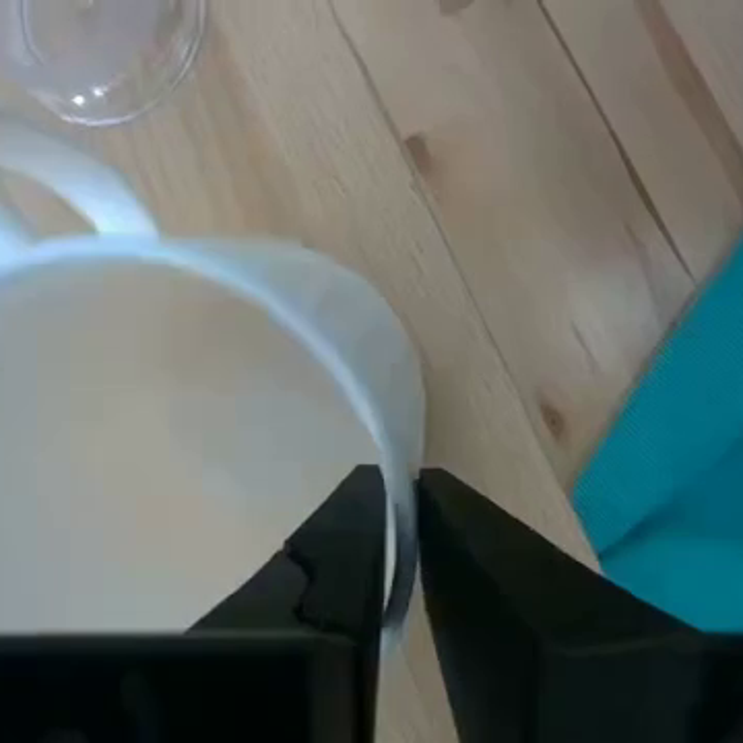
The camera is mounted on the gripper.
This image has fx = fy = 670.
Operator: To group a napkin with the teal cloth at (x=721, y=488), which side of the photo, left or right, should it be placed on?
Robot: right
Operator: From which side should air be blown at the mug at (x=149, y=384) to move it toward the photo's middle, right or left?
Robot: left
